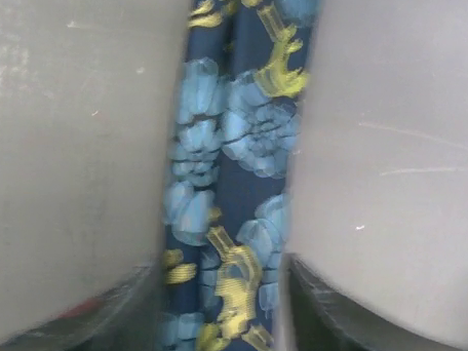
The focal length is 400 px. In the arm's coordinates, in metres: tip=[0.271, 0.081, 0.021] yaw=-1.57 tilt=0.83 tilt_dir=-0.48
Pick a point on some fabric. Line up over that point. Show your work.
Fabric: pixel (255, 12)
Going straight down, the gripper lands at: (222, 268)
Error right in the picture ≈ 0.010 m
Error up in the picture ≈ 0.090 m
Picture right, in the arm's axes = (cos(yaw), sin(yaw)) = (cos(-1.57), sin(-1.57)) = (0.001, -1.000)
Picture up, in the arm's axes = (-sin(yaw), cos(yaw)) = (1.000, 0.001)
Move = error right · picture right + error up · picture up = 0.010 · (0.001, -1.000) + 0.090 · (1.000, 0.001) = (0.090, -0.010) m
Goal = tip + move = (0.271, 0.081) + (0.090, -0.010) = (0.361, 0.071) m
Distance to move = √(0.090² + (-0.010)²) = 0.091 m
Lined up before moving (within 0.02 m)? 0.091 ≥ 0.02, so no
